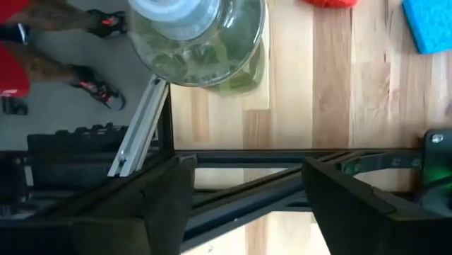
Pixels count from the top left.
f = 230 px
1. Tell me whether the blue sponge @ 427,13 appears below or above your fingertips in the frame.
The blue sponge @ 427,13 appears above the fingertips in the frame.
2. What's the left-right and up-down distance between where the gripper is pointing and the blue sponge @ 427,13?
Adjust 20.2 cm right and 8.4 cm up.
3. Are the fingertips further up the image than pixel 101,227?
Yes.
